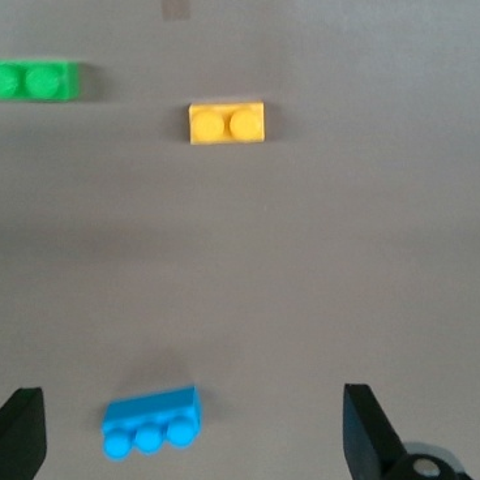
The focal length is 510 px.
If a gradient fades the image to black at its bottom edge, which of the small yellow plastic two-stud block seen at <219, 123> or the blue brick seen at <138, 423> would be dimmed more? the blue brick
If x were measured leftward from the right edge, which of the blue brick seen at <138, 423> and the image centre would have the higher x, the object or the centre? the object
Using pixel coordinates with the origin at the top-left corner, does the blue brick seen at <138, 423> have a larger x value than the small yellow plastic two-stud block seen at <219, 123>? no
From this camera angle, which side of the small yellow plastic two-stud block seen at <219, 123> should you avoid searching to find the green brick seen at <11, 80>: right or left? right
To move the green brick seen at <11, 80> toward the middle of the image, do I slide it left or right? right
